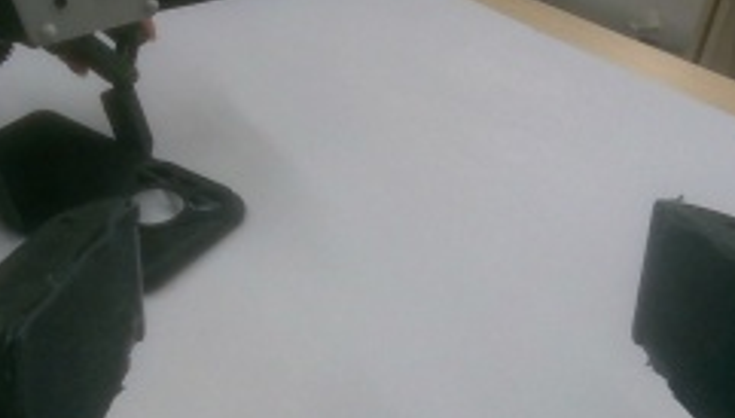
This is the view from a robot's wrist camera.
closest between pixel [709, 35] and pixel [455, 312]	pixel [455, 312]
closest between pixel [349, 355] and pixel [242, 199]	pixel [349, 355]
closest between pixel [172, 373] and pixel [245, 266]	pixel [172, 373]
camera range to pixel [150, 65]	459 mm
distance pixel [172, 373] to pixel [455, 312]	118 mm
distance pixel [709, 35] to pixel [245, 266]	1727 mm
